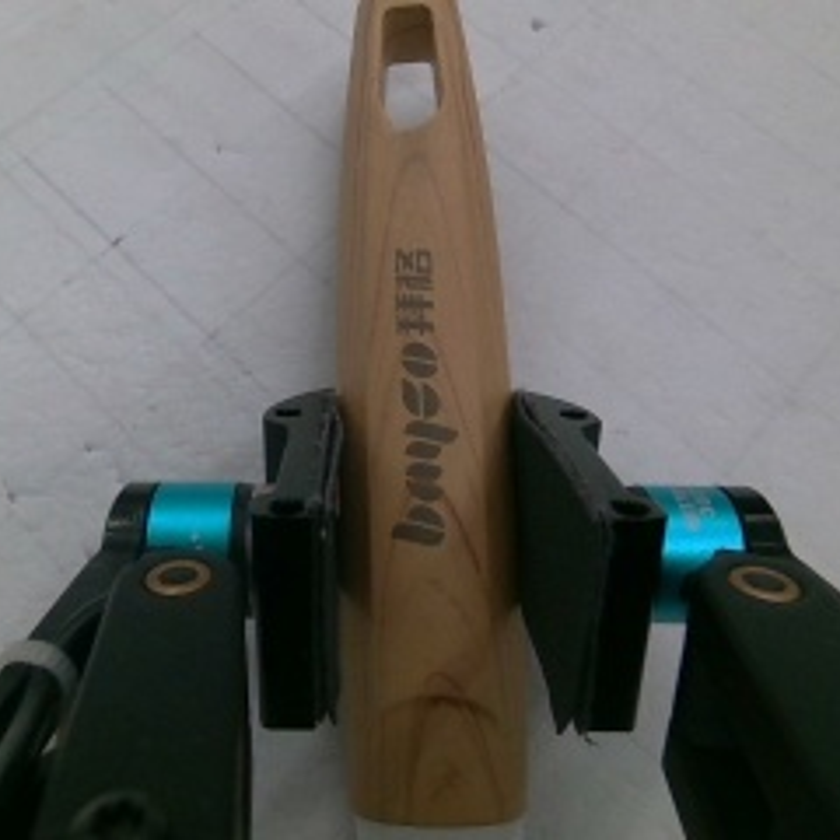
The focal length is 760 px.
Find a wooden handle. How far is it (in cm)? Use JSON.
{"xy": [428, 628], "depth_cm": 8.1}
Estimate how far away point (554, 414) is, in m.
0.088
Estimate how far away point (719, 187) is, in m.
0.133
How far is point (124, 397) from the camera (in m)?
0.118
